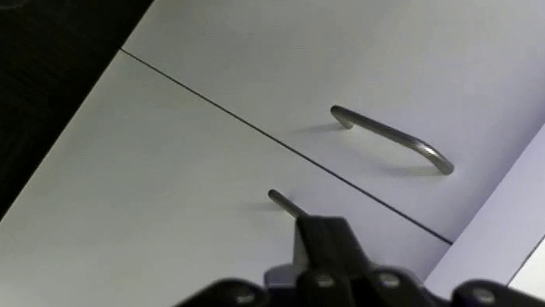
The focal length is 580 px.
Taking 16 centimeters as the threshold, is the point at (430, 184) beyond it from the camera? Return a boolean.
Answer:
true
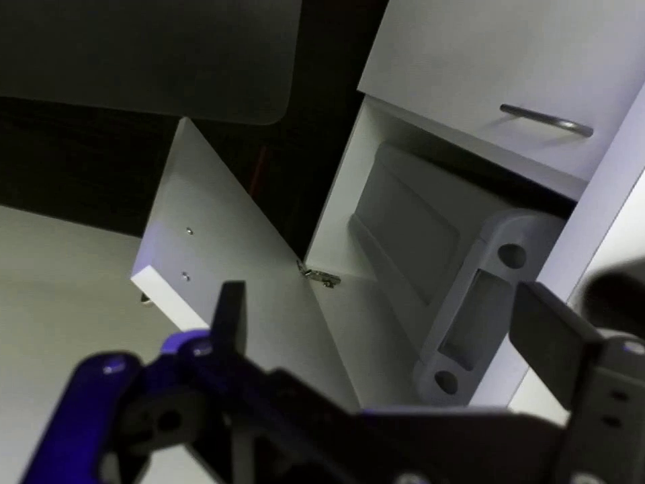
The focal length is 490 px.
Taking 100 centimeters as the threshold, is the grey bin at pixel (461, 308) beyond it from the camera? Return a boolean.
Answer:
false
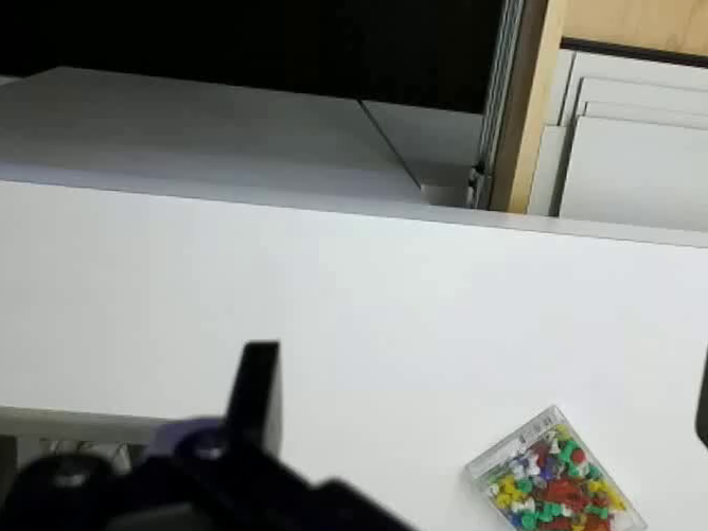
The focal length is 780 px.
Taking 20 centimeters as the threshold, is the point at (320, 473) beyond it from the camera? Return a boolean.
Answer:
true
